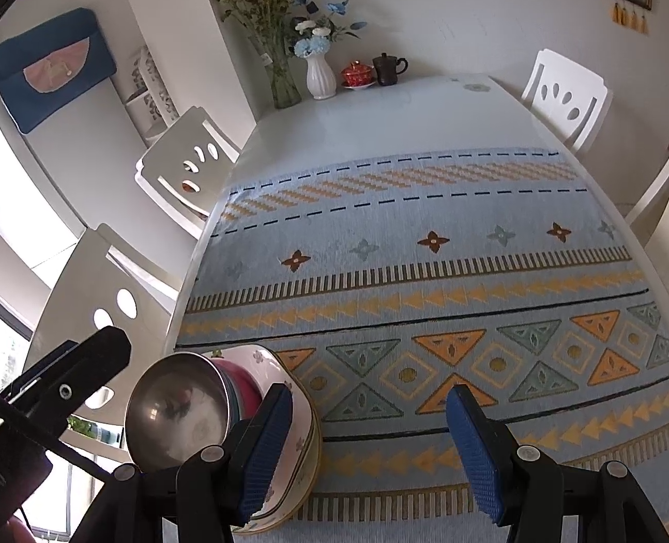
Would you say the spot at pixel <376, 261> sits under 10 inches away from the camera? no
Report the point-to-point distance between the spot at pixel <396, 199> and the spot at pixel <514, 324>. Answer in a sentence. A straight line from the spot at pixel <396, 199> to the spot at pixel <514, 324> would be 10.9 inches long.
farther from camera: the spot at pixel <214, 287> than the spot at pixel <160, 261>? no
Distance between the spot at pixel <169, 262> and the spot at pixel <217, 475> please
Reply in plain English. Straight-line distance, the spot at pixel <169, 262> to the spot at pixel <217, 475>: 54.0 inches.
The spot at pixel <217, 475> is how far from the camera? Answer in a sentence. Along the camera's viewing axis, the spot at pixel <217, 475> is 2.6 inches out.
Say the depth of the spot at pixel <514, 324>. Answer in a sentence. The photo places the spot at pixel <514, 324> at a depth of 12.7 inches.
